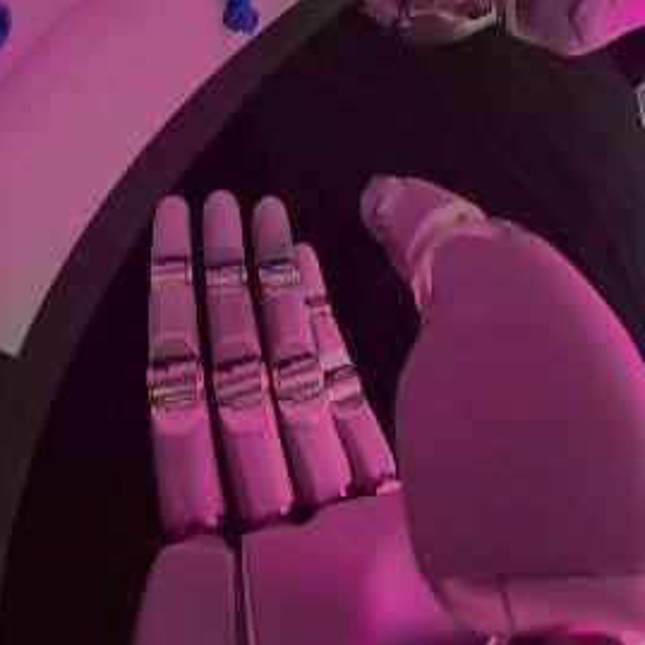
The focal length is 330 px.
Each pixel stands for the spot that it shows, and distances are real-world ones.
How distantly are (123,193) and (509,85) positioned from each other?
128.9 centimetres

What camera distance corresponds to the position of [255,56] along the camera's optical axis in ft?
0.919

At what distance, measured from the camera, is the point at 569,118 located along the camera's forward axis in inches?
39.43

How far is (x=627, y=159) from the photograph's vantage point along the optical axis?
1.073 m

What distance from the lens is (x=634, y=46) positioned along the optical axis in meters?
1.260

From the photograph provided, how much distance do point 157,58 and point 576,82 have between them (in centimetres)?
186.2

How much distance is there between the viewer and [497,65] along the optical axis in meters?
0.965

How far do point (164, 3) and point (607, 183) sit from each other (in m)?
1.581

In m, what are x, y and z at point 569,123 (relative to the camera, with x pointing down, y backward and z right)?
(-0.696, -0.995, 1.018)

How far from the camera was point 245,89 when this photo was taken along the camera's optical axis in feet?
1.011

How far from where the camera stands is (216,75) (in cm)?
24.6

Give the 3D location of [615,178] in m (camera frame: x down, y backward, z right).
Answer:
(-0.533, -0.997, 1.298)

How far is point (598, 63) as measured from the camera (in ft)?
4.186

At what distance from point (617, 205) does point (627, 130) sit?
0.695 metres

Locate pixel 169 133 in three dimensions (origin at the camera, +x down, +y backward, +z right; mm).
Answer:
(-117, -235, -129)

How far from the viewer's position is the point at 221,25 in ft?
0.645

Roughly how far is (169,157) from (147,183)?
0.027 meters

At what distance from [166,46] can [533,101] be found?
1.333 m
